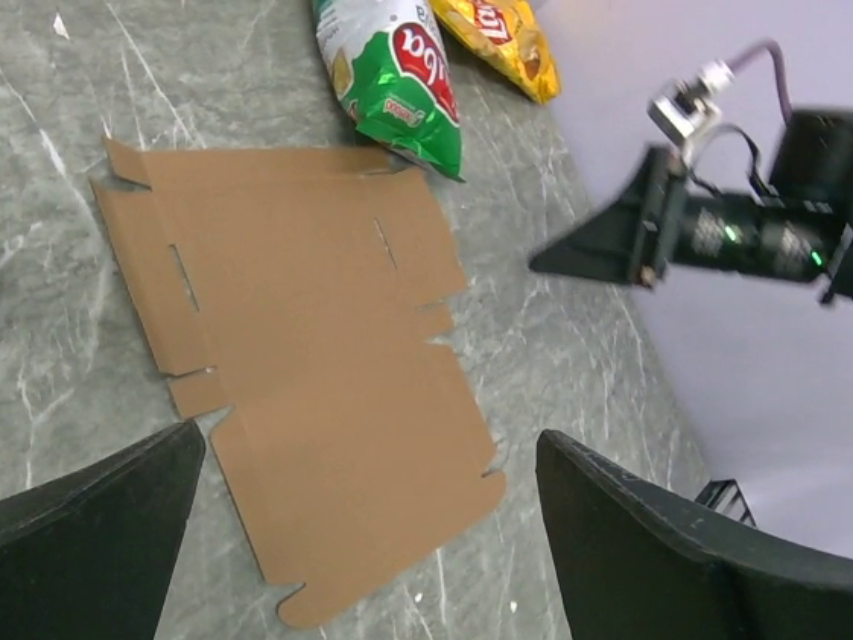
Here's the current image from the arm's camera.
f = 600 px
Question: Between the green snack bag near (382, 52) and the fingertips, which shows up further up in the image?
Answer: the green snack bag near (382, 52)

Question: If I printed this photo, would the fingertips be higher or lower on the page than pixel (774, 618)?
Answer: higher

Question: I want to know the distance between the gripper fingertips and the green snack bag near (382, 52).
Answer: approx 16.4 in

